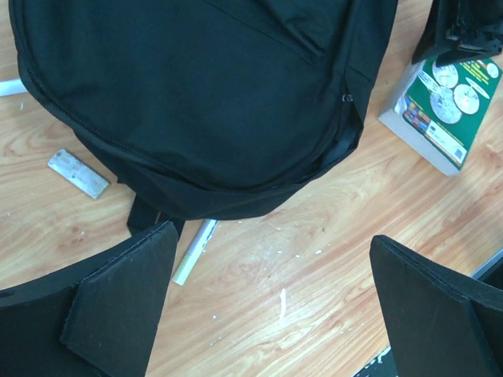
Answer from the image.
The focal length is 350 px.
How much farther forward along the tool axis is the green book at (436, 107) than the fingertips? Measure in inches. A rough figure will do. Looks like 12 in.
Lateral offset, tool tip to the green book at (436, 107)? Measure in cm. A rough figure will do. About 21 cm to the right, I think.
